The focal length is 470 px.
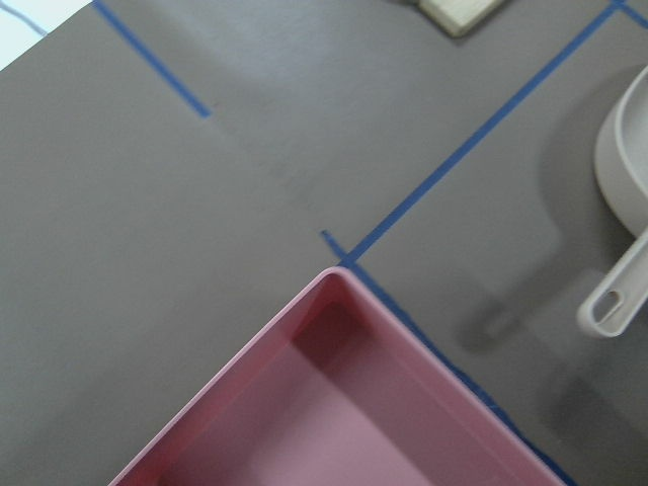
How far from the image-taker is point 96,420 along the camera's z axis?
41.4 cm

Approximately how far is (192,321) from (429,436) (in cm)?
23.1

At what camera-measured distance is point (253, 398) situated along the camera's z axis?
411 millimetres

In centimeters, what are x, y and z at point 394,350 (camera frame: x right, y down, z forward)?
(6.1, 9.2, 41.1)

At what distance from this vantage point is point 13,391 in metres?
0.421

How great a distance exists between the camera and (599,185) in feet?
1.470

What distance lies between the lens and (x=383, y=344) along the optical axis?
1.366ft

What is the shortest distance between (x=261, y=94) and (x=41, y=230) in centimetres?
25.2

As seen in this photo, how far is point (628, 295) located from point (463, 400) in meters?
0.148

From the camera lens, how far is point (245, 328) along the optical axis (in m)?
0.427

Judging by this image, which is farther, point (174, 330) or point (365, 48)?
point (365, 48)

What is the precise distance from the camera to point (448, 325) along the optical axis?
1.392 feet

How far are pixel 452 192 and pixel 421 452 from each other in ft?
0.771

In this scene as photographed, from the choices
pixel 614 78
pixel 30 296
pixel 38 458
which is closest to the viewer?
pixel 38 458

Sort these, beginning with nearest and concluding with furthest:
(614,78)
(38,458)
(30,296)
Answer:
(38,458), (30,296), (614,78)

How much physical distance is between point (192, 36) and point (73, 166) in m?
0.181

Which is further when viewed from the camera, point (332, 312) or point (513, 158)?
point (513, 158)

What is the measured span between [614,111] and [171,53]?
0.433 m

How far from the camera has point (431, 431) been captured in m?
0.401

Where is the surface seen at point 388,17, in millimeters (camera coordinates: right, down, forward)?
(67, -240, 496)

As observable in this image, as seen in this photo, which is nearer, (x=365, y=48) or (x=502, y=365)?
(x=502, y=365)

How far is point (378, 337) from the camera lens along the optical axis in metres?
0.417

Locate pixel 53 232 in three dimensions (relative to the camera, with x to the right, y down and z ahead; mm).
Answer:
(-260, -13, 451)
